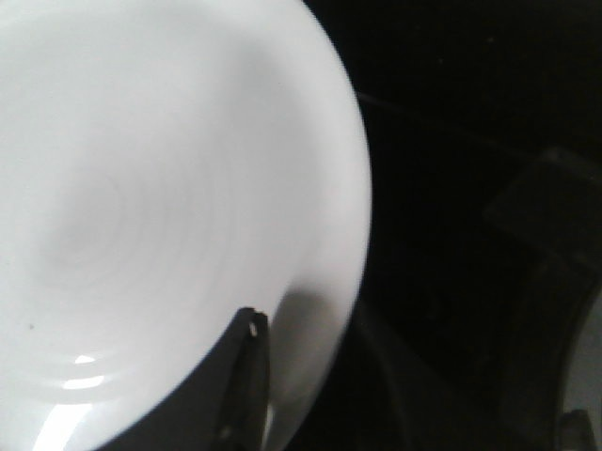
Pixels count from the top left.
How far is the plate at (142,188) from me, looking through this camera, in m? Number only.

0.154

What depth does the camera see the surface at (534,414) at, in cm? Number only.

11.5

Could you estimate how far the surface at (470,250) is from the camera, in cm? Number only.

12.9

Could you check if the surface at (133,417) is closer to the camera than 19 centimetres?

yes

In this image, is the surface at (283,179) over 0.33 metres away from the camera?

no

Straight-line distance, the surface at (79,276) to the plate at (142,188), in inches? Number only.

1.4

